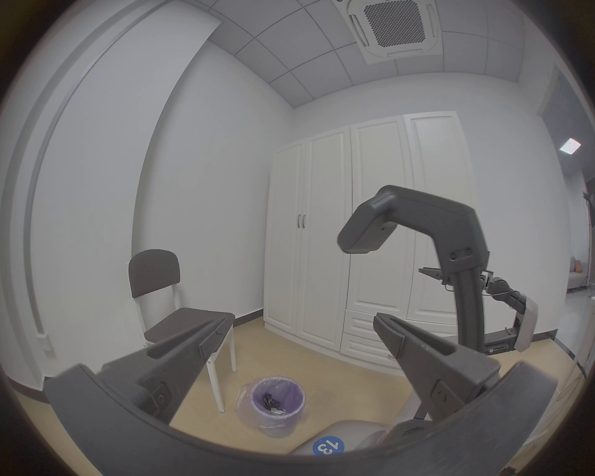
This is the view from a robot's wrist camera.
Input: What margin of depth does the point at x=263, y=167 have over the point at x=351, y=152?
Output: 0.65 metres
